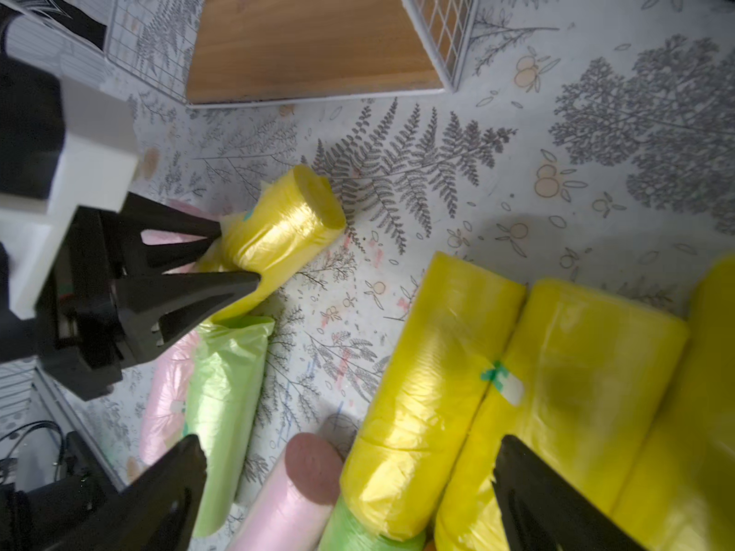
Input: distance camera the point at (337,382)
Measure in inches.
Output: 8.7
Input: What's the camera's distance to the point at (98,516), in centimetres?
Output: 6.1
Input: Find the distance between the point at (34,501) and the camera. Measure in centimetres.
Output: 32.1
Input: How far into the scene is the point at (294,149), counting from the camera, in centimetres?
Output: 25.4
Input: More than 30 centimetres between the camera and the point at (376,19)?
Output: nope
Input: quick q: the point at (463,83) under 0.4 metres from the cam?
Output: yep
